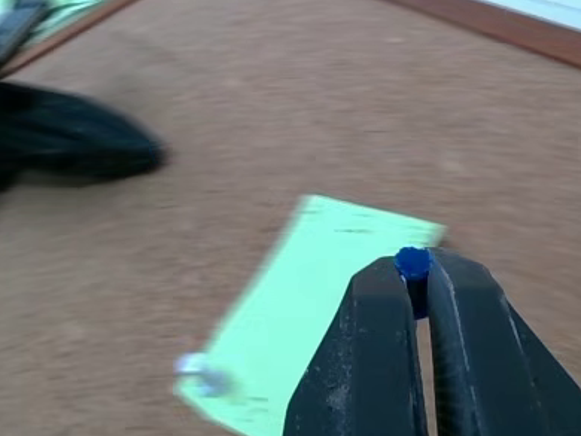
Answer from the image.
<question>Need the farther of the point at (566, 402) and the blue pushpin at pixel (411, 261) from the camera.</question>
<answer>blue pushpin at pixel (411, 261)</answer>
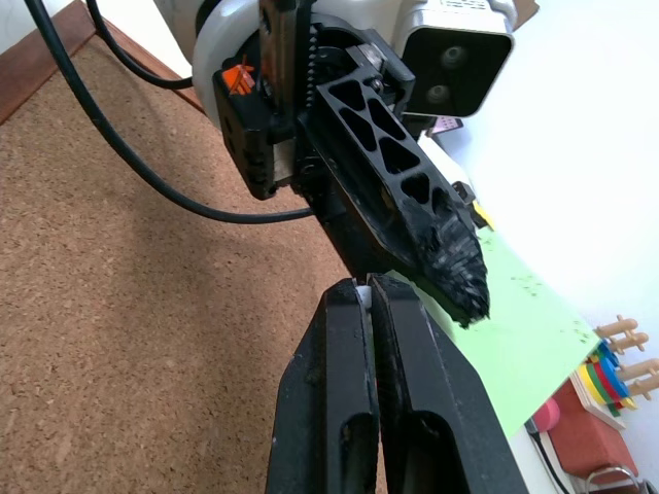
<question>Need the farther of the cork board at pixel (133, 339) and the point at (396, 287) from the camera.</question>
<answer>cork board at pixel (133, 339)</answer>
